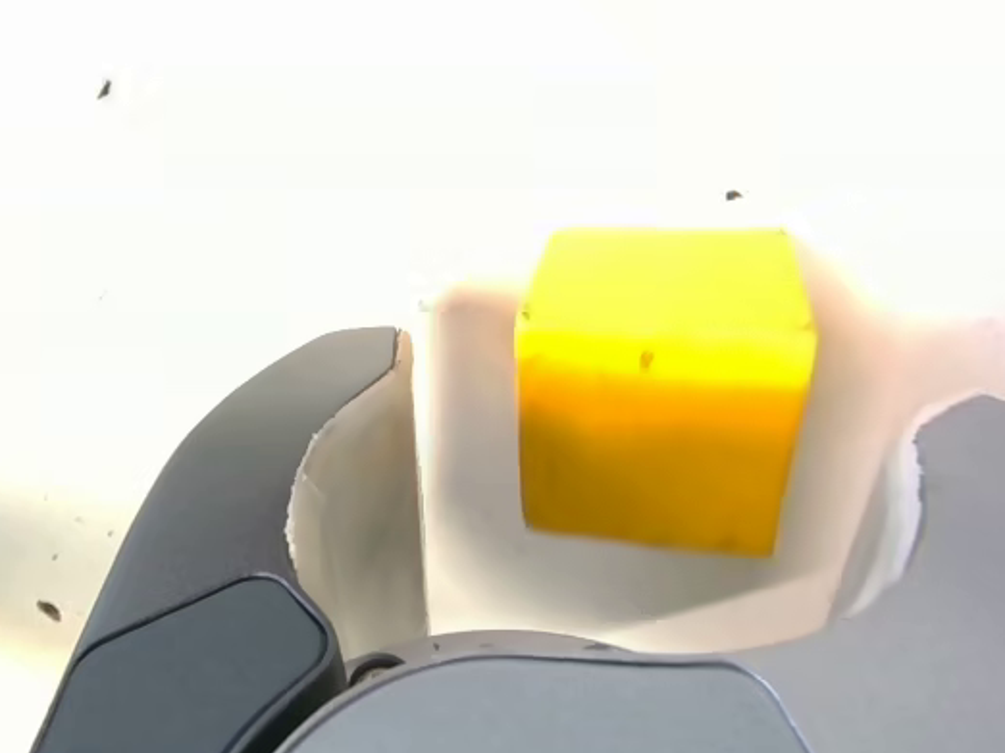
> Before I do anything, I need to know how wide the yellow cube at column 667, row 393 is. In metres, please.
I'd say 0.038 metres.
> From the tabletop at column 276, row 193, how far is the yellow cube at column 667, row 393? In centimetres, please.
Best guess: 9.0 centimetres.
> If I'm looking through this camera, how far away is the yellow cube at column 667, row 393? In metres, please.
The yellow cube at column 667, row 393 sits about 0.102 metres away.
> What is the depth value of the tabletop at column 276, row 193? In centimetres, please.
The tabletop at column 276, row 193 sits about 15.2 centimetres away.
